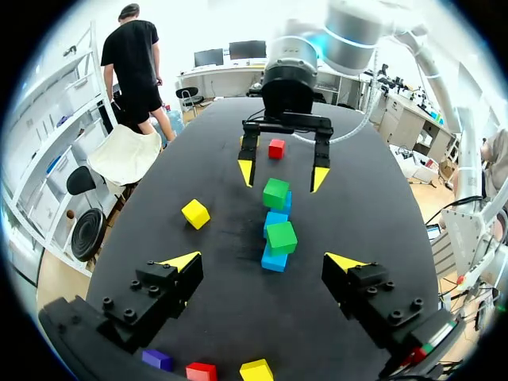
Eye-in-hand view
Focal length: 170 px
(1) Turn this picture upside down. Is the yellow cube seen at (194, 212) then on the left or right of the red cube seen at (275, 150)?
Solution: right
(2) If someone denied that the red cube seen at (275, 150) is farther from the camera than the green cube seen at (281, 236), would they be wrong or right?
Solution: wrong
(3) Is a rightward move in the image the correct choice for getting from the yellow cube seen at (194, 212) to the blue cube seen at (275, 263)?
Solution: yes
